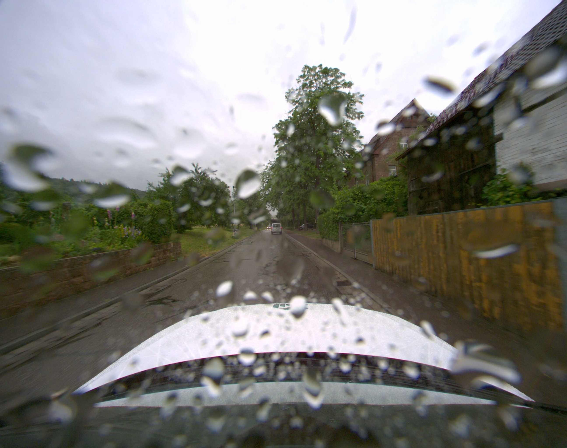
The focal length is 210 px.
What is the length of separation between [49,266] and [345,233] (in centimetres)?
988

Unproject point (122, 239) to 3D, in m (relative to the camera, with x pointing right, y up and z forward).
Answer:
(-6.59, -0.65, 8.48)

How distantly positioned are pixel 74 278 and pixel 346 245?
9.66 meters

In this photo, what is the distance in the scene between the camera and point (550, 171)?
14.9ft

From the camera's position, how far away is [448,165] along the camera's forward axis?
7352mm

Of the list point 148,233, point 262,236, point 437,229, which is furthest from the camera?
point 262,236

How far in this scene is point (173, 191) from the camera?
1591 cm

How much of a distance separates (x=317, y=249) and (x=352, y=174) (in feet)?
30.4

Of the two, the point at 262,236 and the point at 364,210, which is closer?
the point at 364,210

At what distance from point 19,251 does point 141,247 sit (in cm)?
299

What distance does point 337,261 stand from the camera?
27.1 feet

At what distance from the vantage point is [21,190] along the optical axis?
9277 mm

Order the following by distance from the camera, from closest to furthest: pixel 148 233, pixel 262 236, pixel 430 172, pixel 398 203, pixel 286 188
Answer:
pixel 430 172
pixel 148 233
pixel 398 203
pixel 262 236
pixel 286 188

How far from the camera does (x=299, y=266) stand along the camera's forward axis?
7695 mm

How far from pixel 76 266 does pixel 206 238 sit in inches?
532

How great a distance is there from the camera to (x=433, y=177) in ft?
27.1

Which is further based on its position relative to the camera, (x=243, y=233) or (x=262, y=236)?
(x=243, y=233)

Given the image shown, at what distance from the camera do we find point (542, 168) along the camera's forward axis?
469 cm

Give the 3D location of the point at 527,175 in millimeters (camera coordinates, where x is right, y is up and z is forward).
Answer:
(5601, 1088, 4950)

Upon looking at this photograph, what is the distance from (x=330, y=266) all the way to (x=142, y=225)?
28.1ft

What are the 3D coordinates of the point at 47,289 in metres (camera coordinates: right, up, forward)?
(-5.22, -1.44, 4.61)

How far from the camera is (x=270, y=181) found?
1619 inches

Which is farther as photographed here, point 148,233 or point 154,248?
point 148,233
